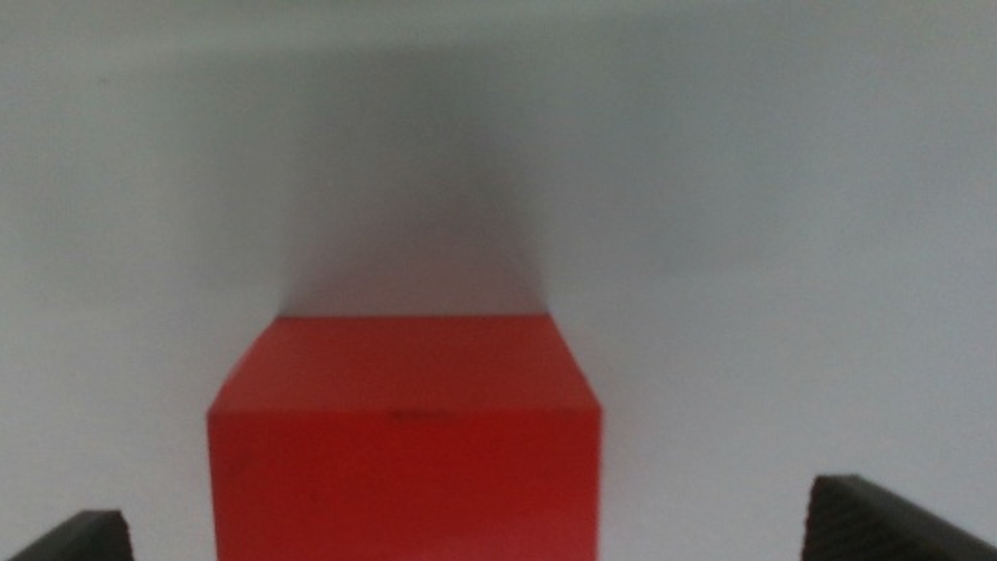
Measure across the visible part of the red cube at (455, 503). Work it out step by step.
Actual size: about 5.1 cm
Opposite edges: (214, 503), (596, 503)
Apparent size = 596 - 214 = 382 px
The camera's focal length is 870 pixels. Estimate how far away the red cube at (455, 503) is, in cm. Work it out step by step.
Distance from the camera = focal length * actual size / apparent size = 870 * 5.1 / 382 = 11.6 cm
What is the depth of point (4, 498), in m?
0.17
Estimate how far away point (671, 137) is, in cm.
14.9
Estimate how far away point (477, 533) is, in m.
0.12
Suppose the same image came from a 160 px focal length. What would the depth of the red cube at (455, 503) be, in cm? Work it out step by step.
Distance from the camera = focal length * actual size / apparent size = 160 * 5.1 / 382 = 2.1 cm
